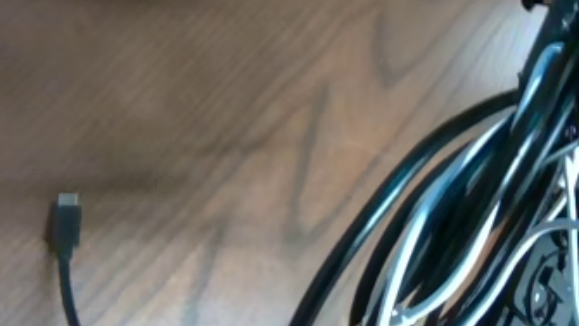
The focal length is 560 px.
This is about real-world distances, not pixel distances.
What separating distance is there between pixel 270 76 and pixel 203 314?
15.0cm

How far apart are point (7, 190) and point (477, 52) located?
0.354 m

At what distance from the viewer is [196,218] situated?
1.069 ft

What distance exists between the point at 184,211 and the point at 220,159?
0.037 meters

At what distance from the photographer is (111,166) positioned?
1.021 feet

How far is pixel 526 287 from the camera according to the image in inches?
15.71

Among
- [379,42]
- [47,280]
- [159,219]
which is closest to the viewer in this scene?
[47,280]

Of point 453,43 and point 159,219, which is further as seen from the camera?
point 453,43

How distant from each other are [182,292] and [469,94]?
0.908ft

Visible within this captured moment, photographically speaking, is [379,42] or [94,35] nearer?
[94,35]

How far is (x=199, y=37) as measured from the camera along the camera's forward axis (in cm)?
34.9

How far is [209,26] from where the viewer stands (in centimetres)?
35.3

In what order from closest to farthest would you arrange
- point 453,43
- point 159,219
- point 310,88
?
point 159,219 → point 310,88 → point 453,43

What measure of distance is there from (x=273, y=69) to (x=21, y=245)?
0.171 meters

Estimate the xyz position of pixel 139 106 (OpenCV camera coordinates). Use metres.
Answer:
(-0.078, -0.030, 0.324)

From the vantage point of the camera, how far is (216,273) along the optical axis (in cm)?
32.5

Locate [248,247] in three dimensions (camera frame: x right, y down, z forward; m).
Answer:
(-0.023, 0.050, 0.336)

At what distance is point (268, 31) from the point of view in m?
0.371

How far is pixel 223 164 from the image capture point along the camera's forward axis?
339 millimetres

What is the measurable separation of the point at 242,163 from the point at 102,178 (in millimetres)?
77

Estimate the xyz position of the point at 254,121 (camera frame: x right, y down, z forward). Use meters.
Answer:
(-0.019, -0.025, 0.355)

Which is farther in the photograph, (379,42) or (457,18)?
(457,18)

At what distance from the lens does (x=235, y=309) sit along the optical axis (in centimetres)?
32.6
